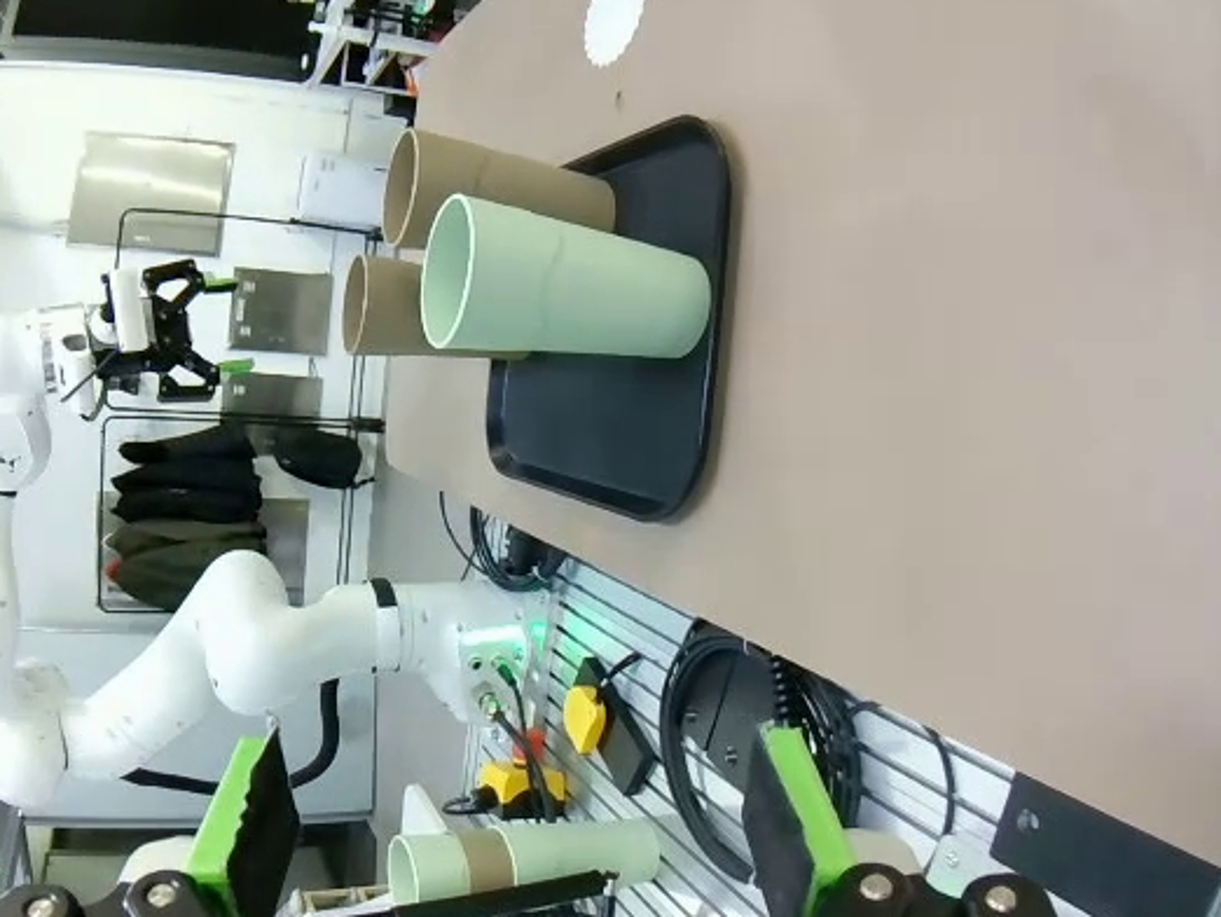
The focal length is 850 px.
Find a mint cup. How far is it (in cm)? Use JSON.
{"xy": [562, 293], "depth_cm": 45.0}
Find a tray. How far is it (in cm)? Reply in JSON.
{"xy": [621, 412], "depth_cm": 59.0}
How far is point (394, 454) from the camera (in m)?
1.138
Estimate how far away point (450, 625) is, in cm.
100.2
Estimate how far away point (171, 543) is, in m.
3.927
